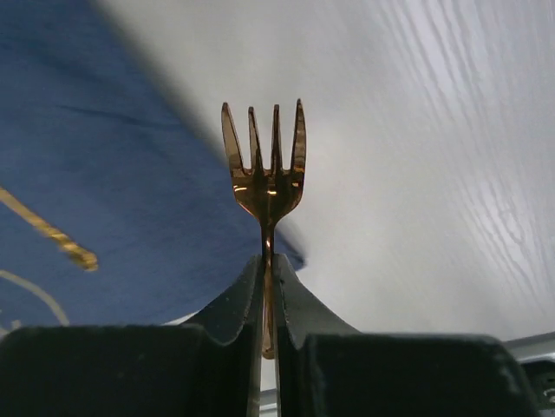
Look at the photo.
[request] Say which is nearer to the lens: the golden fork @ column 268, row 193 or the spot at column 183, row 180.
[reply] The golden fork @ column 268, row 193
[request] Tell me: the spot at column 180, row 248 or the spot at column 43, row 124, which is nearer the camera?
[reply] The spot at column 43, row 124
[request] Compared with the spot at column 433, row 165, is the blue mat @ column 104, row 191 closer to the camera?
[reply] No
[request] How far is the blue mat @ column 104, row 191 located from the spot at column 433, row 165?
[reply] 198 mm
